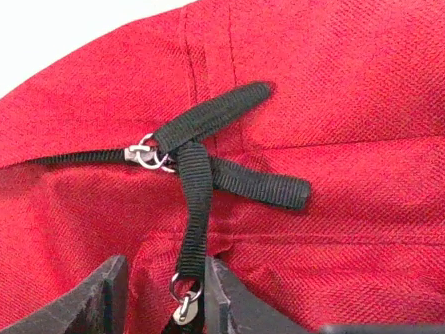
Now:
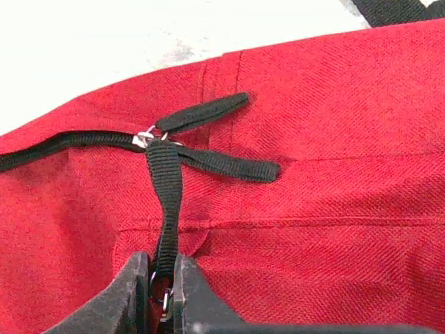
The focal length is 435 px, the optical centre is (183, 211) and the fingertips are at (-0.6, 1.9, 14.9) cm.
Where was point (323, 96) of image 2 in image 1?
[348, 52]
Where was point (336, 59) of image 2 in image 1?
out of view
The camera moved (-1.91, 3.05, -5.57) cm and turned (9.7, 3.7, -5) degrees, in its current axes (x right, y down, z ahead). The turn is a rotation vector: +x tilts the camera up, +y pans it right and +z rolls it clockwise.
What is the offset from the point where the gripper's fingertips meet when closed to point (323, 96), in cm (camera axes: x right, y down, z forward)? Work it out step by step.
In image 1: (348, 52)
Lens distortion: small
With the camera's turn undone = (348, 52) rotated by (-9.7, -3.7, 5) degrees = (320, 146)
Parallax in y = 146 − 96 = 50 px
Pixels from centre = 146 − 211 = -65 px
Depth = (focal length × move down − pixels from centre × move ahead) / parallax = (435 × 3.05 − (-65) × (-5.57)) / 50 = (1326.75 − 362.05) / 50 = 964.7 / 50 = 19.3 cm
Right of the camera = (x − centre x) × depth / focal length = (323 − 183) × 19.3 / 435 = 6.2 cm
Down from the camera = (y − centre y) × depth / focal length = (96 − 211) × 19.3 / 435 = -5.1 cm
From the fingertips = (right, down, depth) − fingertips = (6.2, -5.1, 19.3) − (-0.6, 1.9, 14.9) = (6.8, -7.0, 4.4) cm
If I closed now, would that point be between the fingertips? no
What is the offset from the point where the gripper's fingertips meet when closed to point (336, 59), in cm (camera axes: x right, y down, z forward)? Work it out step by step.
In image 1: out of view, so can't triangulate
Estimated depth ≈ 19.5 cm
Right of the camera = (x − centre x) × depth / focal length = (336 − 183) × 19.5 / 435 = 6.9 cm
Down from the camera = (y − centre y) × depth / focal length = (59 − 211) × 19.5 / 435 = -6.8 cm
From the fingertips = (right, down, depth) − fingertips = (6.9, -6.8, 19.5) − (-0.6, 1.9, 14.9) = (7.5, -8.7, 4.6) cm
If I closed now, would that point be between the fingertips? no
